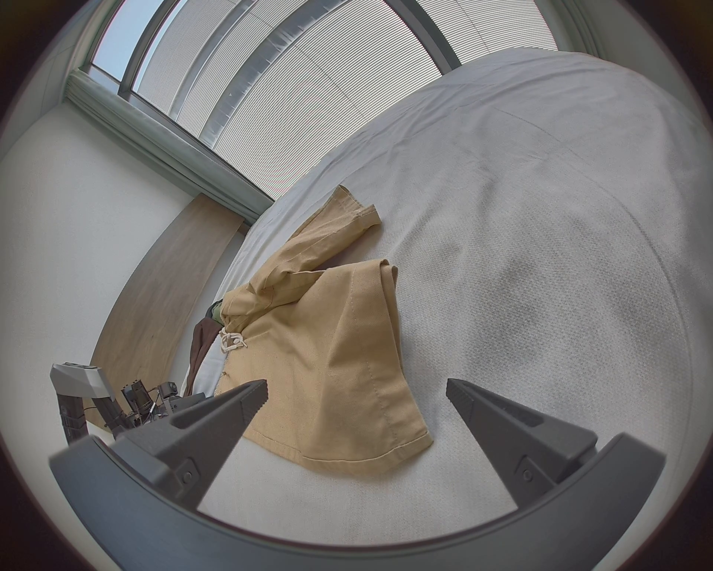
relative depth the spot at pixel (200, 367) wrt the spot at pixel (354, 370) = 290 millimetres
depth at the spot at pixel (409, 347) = 140 millimetres
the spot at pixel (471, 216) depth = 150 millimetres
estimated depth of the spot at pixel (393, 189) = 263 millimetres
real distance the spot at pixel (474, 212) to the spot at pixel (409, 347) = 131 millimetres
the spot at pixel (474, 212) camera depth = 150 millimetres
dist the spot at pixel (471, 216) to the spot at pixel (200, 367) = 640 millimetres
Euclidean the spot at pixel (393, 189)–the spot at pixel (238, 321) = 390 millimetres
